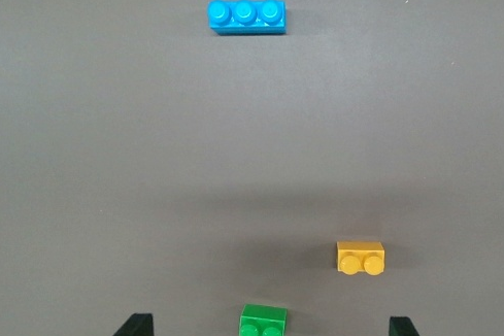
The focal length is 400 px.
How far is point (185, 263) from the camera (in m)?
0.588
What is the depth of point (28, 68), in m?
0.548
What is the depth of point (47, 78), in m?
0.550
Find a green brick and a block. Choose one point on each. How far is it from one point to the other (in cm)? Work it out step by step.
Green brick: pixel (261, 321), depth ≈ 55.5 cm
Block: pixel (245, 17), depth ≈ 48.5 cm
Gap across the image ≈ 39.6 cm
Depth gap = 55.5 − 48.5 = 7.0 cm
Straight-line distance = √(gap across the image² + depth gap²) = √(39.6² + 7.0²) = 40.2 cm
